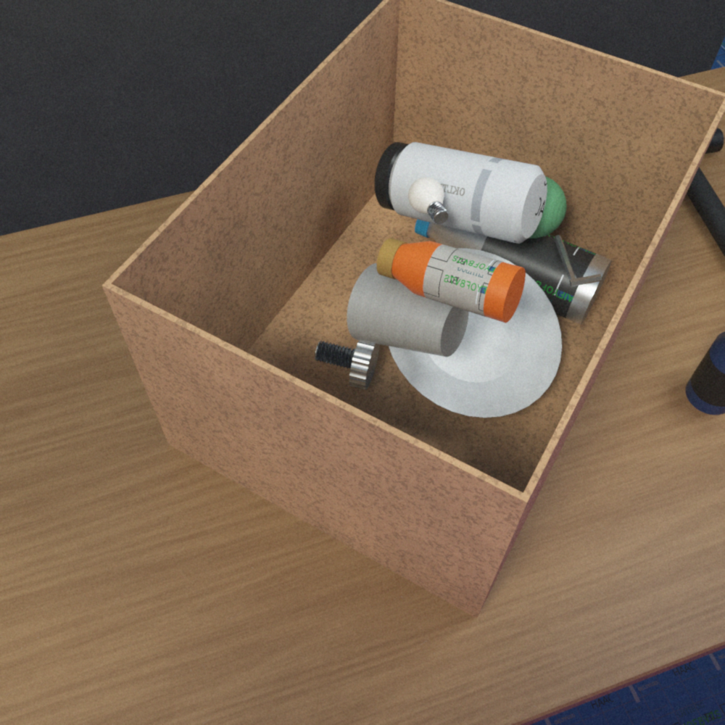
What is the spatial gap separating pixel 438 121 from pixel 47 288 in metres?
0.426

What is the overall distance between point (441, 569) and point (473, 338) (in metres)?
0.224

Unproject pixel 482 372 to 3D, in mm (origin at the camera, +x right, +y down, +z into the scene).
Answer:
(106, 9, 703)

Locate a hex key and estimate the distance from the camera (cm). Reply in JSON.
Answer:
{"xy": [570, 267], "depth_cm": 70.7}

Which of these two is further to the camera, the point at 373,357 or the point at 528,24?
the point at 528,24

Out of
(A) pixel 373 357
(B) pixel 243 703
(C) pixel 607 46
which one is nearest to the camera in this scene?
(B) pixel 243 703

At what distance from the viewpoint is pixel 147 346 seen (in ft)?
1.815

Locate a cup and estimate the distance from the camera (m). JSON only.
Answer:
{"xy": [402, 317], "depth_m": 0.619}

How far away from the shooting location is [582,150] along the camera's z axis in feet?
2.403

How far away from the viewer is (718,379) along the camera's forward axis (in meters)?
0.679

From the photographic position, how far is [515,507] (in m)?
0.444

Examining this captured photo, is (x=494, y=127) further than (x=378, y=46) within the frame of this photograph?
Yes

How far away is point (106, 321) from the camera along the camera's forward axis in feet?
2.537

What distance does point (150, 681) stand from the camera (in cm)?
58.9

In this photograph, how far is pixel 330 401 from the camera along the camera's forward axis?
1.537 ft

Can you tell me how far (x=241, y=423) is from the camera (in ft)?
1.868

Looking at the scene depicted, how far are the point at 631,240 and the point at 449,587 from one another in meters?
0.396

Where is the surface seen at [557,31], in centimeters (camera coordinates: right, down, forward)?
(28.8, -48.9, 117.5)

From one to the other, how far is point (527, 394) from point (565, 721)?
0.847 m
